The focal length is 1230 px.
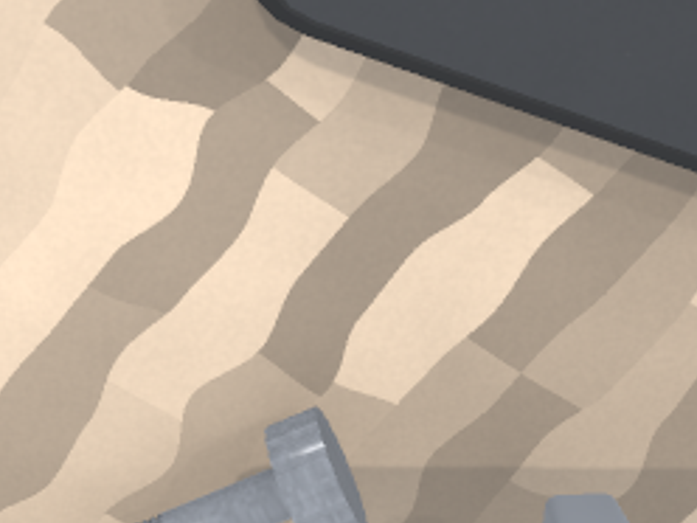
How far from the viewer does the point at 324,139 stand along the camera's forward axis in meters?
0.13

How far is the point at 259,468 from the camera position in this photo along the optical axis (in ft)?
0.47

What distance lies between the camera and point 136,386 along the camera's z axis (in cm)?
13.6

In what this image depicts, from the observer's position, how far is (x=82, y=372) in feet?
0.44

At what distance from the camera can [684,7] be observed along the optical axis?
116mm

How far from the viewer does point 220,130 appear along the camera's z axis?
0.406ft

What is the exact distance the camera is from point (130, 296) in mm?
131
